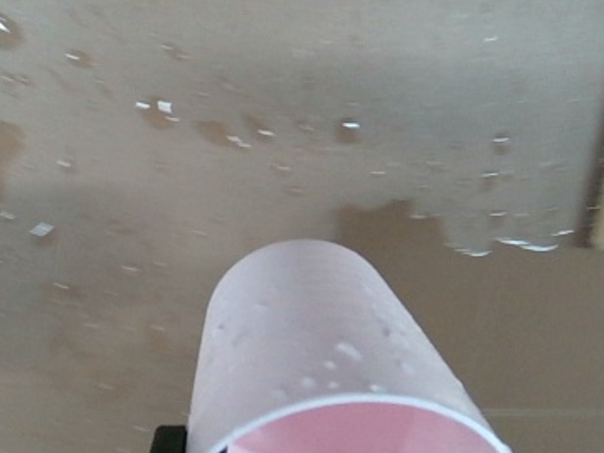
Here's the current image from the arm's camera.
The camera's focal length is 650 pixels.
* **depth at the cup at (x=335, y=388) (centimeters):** 12
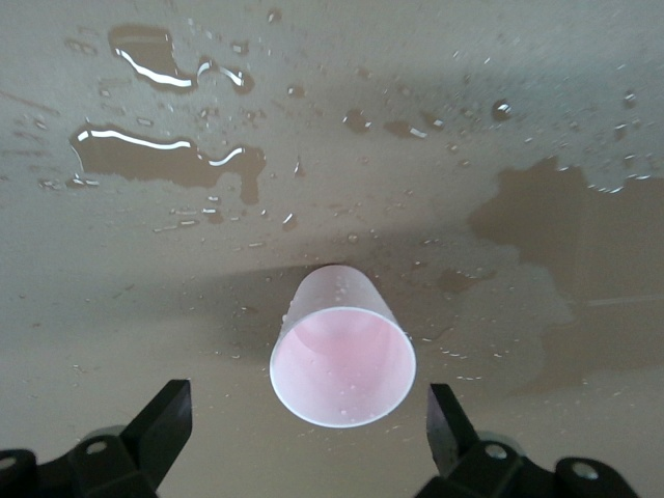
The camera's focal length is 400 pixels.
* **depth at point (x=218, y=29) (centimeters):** 23
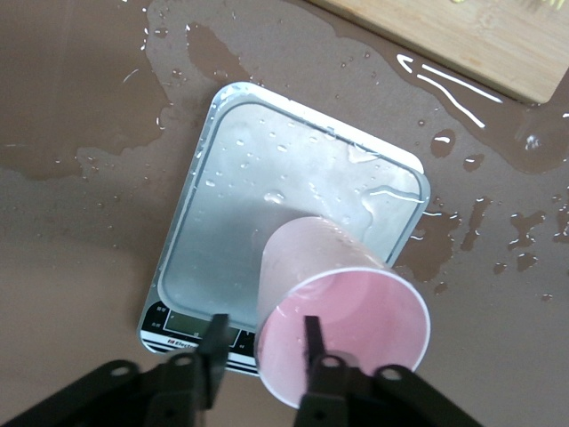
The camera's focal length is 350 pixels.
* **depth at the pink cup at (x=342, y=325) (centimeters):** 20
